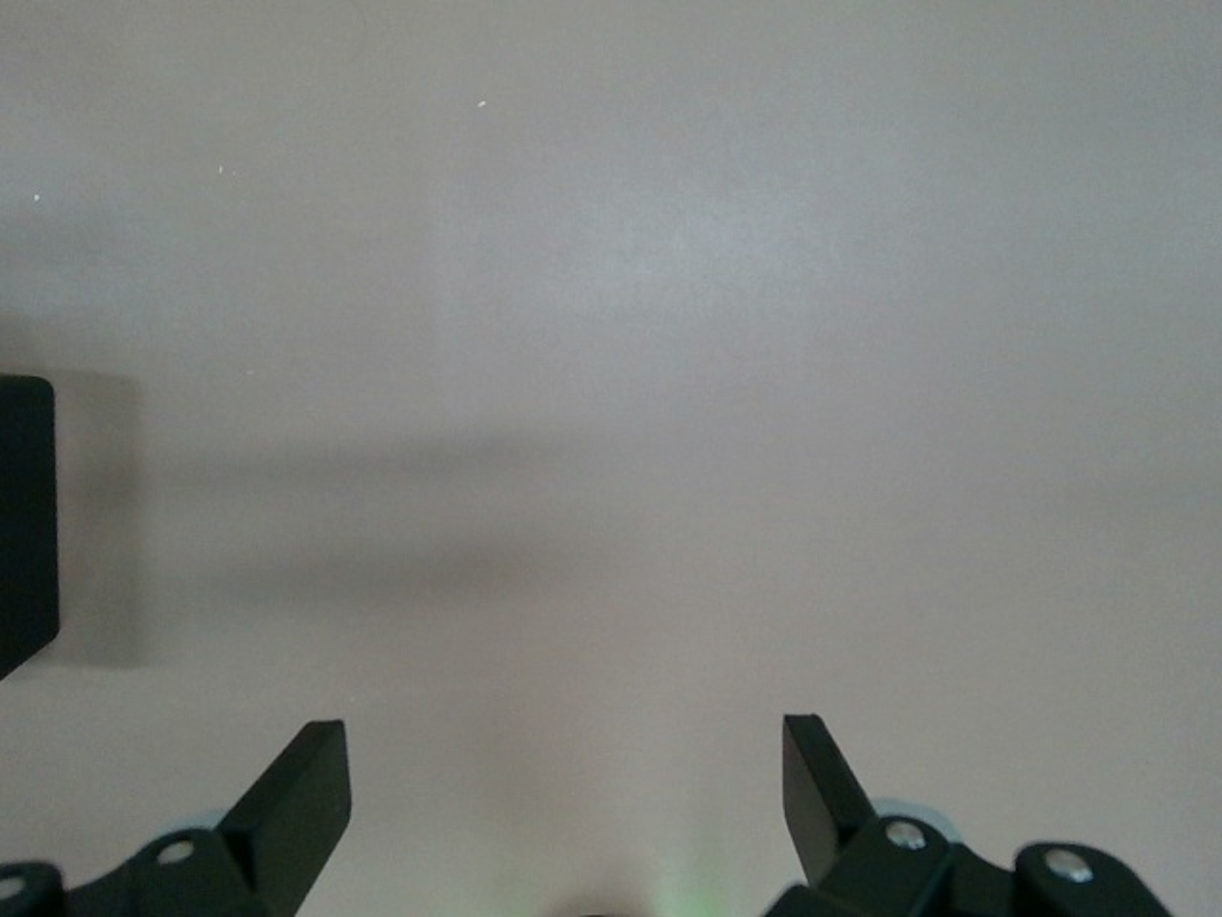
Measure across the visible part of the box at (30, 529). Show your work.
Actual span ≈ 22.3 cm
Edges: (30, 375), (30, 658)
Span in pixels = 658 − 375 = 283 px
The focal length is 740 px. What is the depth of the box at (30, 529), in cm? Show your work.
Depth = focal length × actual span / span in pixels = 740 × 22.3 / 283 = 58.3 cm
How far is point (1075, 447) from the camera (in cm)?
63.5
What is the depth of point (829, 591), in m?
0.647
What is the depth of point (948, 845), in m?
0.100
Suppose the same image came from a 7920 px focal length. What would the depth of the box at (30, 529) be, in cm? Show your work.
Depth = focal length × actual span / span in pixels = 7920 × 22.3 / 283 = 624.1 cm
